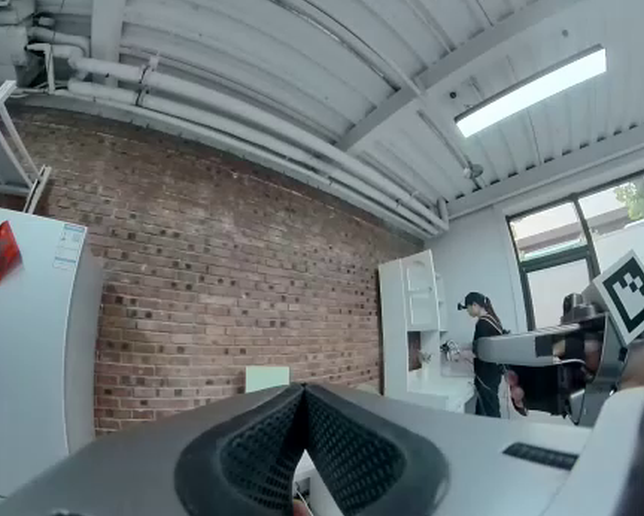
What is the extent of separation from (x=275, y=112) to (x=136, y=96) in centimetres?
99.4

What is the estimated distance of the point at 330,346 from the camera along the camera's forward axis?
65.19 inches

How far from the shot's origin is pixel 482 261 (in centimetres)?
259.7

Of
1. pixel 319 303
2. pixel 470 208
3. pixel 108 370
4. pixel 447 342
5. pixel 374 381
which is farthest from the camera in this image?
pixel 470 208

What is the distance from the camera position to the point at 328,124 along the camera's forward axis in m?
1.77

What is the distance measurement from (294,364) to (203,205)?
1.22 m

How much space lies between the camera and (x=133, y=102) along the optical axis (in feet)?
2.99

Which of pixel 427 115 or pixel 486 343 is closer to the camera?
pixel 486 343

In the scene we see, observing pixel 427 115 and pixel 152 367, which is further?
pixel 427 115

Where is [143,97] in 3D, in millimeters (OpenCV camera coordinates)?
(-983, -960, 931)

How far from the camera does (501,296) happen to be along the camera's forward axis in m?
2.35

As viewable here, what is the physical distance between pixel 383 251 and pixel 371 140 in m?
1.18

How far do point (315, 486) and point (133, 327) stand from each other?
146.2cm

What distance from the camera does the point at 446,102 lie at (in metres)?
1.56

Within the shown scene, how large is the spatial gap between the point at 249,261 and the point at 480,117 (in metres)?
1.81

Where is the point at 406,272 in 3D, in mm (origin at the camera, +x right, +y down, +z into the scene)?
(765, 120, 1997)

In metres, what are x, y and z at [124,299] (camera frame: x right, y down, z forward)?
(-1.000, 0.189, 0.883)

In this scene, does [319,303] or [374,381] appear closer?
[319,303]

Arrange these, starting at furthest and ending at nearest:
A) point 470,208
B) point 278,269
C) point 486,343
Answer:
point 470,208 > point 278,269 > point 486,343

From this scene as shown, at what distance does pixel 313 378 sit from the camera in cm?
148.8

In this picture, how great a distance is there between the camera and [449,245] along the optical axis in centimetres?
296.1

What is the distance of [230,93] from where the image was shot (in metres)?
1.39

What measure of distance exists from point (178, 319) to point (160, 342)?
6.05 inches
